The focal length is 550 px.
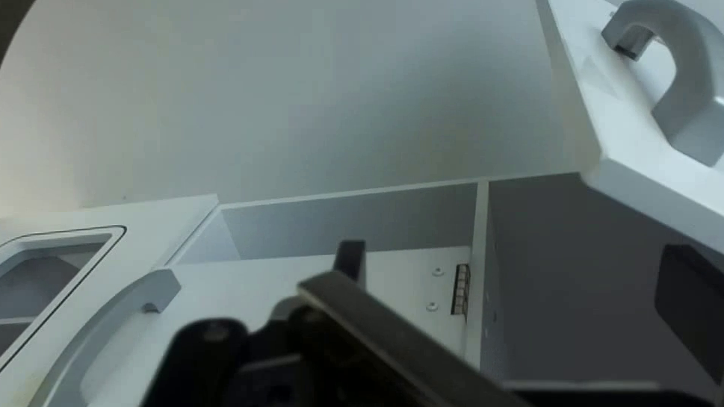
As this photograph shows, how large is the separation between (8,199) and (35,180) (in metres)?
0.06

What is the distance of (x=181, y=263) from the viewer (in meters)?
0.47

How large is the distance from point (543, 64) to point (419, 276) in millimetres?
235

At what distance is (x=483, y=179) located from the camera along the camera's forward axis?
0.44 m

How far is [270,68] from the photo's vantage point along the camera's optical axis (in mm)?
526

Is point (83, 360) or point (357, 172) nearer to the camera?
point (83, 360)

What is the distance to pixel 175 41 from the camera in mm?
537

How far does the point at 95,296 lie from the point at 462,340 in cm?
29.0

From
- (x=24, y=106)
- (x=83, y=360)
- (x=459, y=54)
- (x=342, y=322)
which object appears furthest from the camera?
(x=24, y=106)

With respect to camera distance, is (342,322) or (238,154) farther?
(238,154)

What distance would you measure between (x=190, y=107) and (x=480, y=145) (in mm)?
294

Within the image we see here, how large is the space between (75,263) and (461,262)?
0.38 metres

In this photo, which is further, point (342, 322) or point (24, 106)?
point (24, 106)

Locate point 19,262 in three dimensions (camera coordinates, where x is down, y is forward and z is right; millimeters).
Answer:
(57, 567, -331)

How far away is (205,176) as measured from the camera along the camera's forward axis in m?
0.60

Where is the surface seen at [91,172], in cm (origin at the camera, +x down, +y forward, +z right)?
(-3.6, 64.6, -30.2)

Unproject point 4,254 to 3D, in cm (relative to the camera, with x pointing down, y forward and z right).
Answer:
(4.9, 57.5, -34.9)

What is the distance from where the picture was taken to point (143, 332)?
374mm

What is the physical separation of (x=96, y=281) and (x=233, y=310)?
15.5 centimetres

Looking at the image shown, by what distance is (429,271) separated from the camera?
34.3 centimetres

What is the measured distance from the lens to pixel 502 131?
496 mm

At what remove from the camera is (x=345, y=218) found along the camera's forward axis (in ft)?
1.64

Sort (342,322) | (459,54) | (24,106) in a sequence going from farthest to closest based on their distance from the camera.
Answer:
(24,106), (459,54), (342,322)
